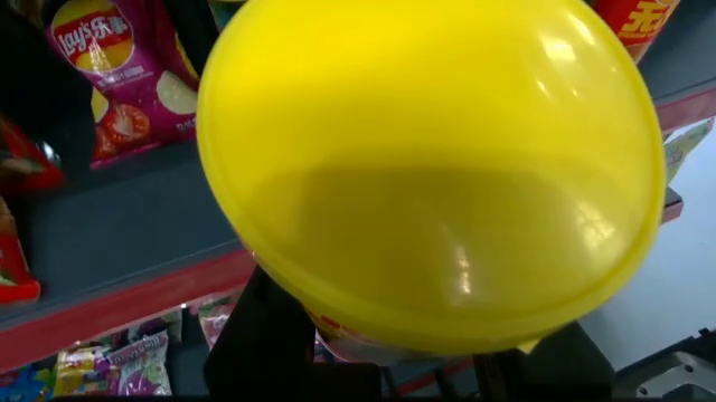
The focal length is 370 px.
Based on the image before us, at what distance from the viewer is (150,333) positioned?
2.290 feet

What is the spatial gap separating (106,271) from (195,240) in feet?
0.275

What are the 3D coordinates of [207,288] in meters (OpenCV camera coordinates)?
(-0.142, 0.078, 0.345)

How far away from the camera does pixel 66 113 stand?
0.476m

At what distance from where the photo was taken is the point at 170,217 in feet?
1.231

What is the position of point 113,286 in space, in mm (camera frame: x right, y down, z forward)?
(-223, 73, 333)

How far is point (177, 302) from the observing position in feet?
1.128

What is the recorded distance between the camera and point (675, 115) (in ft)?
1.409

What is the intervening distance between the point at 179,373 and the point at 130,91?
52.8cm

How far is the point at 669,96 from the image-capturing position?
1.392ft

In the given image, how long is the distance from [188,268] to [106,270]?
8.1 cm

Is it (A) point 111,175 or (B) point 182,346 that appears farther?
(B) point 182,346

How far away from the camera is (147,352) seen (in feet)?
2.183

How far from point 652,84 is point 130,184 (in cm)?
62.6

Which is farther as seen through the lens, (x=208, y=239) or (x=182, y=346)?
(x=182, y=346)

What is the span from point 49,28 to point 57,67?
8.8 cm

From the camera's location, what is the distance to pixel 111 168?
1.409ft

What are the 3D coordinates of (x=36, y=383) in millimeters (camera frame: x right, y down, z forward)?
(-579, 320, 660)

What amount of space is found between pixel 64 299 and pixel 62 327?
0.025 metres

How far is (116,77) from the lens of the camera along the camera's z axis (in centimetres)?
37.7
